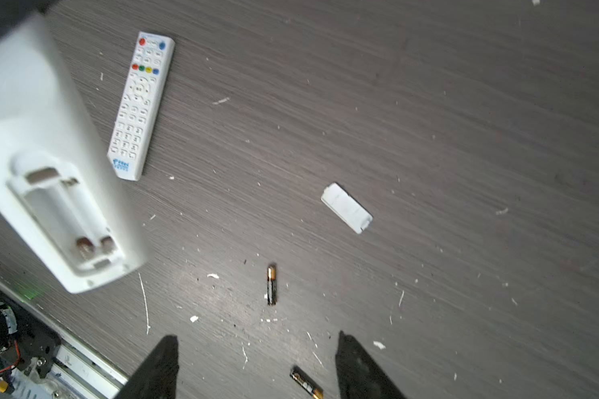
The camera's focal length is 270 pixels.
### Working up from the photo's lower edge, would the battery at 299,376 be met later than the white plastic remote control?
1) no
2) yes
1

### In a Ken Burns effect going from the white plastic remote control to the battery at 299,376, does the view drift right or left?
1) left
2) right
2

### Is the battery at 299,376's pixel column index in the image lower than the white plastic remote control's?
1) yes
2) no
2

